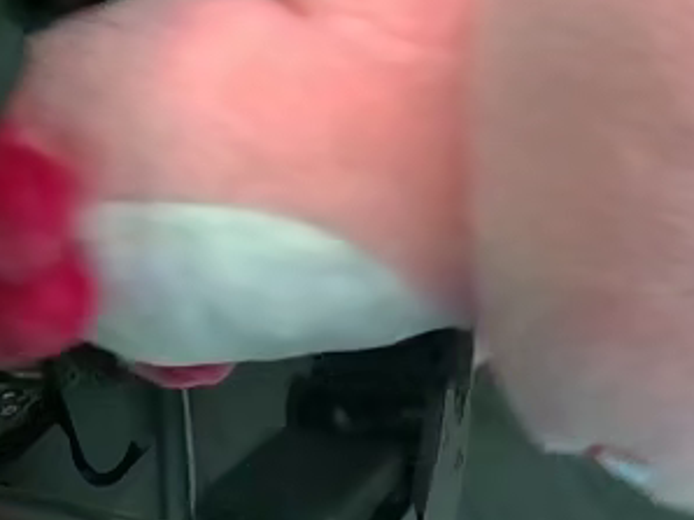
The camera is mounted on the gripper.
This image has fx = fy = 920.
Do you think point (504, 495) or point (390, 73) is closer to the camera?
=> point (390, 73)
How far off is point (87, 80) from whoever took this picture, in cm? Digits only.
=> 8.1
Tell me which of point (203, 106) and point (602, 486) sits nearer to the lens.
=> point (203, 106)
distance from camera to point (78, 176), in cm? Digits only.
=> 8.1
depth of point (15, 192)
Answer in cm. Digits only.
=> 7.6
How far apart, point to point, are point (15, 192) and point (390, 73), in cm? Digits only.
=> 3.6
